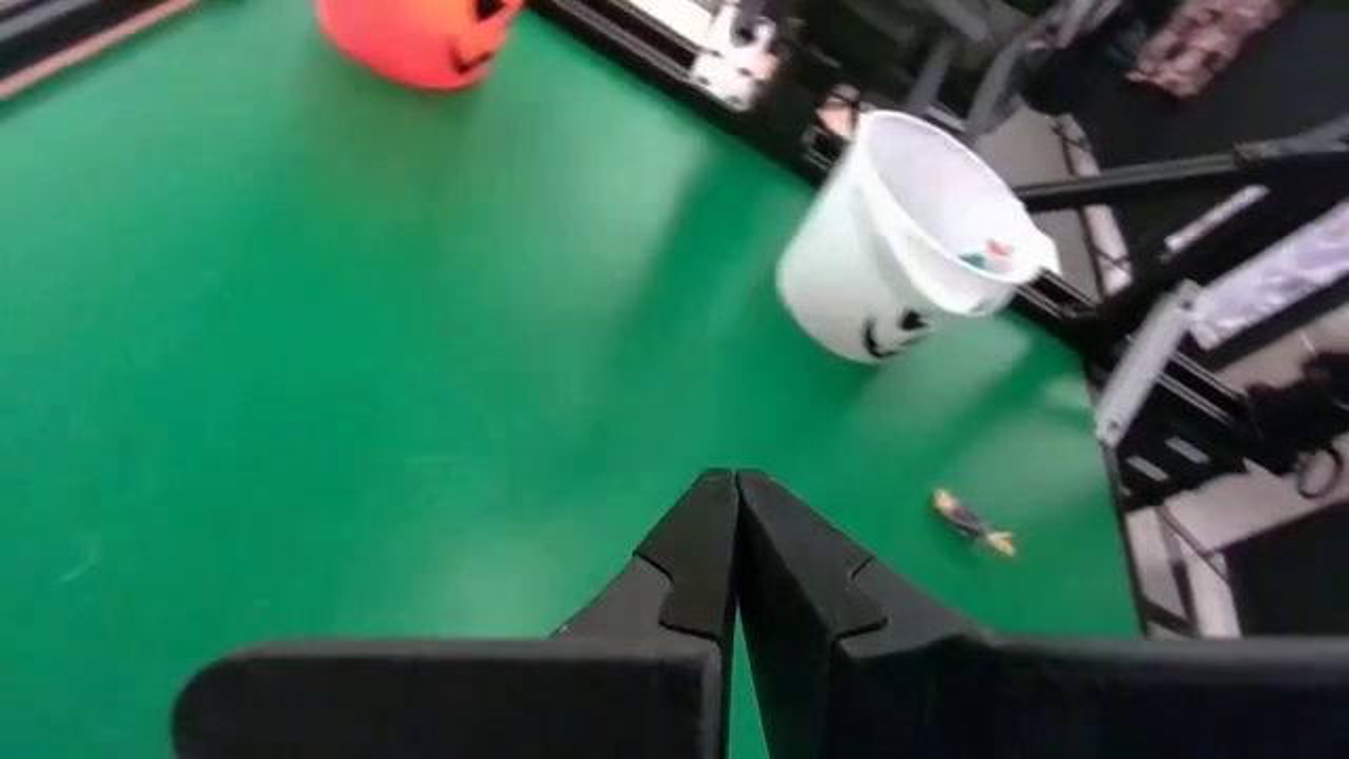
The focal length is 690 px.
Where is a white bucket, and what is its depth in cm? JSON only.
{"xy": [896, 243], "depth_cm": 39.3}
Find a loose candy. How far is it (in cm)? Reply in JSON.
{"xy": [970, 519], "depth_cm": 43.9}
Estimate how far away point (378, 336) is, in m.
0.33
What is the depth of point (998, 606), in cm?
41.8
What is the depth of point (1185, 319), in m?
0.57
